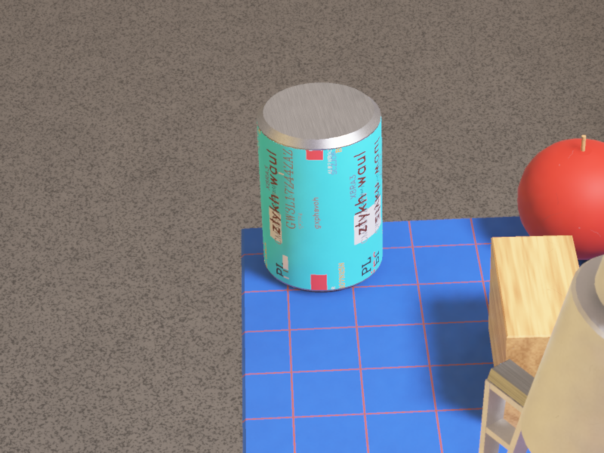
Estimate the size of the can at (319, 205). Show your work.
True span ≈ 12.7 cm
Endpoints: (318, 82), (321, 292)
Span in pixels = √((321 − 318)² + (292 − 82)²) = 210 px
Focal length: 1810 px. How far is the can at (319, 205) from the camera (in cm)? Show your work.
Depth = focal length × true span / span in pixels = 1810 × 12.7 / 210 = 109.5 cm
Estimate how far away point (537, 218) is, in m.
1.10
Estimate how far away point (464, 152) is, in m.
2.92
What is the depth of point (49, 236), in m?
2.76
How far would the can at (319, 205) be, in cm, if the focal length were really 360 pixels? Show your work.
Depth = focal length × true span / span in pixels = 360 × 12.7 / 210 = 21.8 cm
